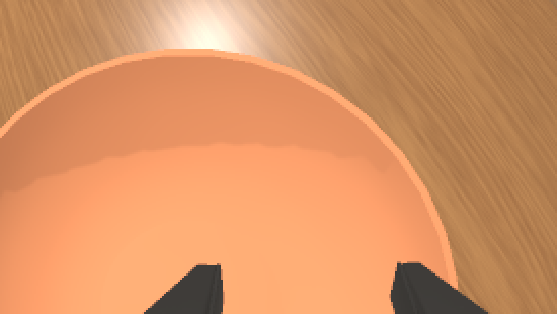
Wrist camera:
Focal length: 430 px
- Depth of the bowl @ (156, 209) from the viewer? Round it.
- Roughly 7 in from the viewpoint.
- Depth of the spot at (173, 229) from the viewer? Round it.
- Roughly 7 in from the viewpoint.
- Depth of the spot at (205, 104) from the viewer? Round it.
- Roughly 7 in from the viewpoint.
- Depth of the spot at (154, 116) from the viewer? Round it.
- Roughly 7 in from the viewpoint.
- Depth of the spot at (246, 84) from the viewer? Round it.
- Roughly 6 in from the viewpoint.
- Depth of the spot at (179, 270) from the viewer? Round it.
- Roughly 7 in from the viewpoint.
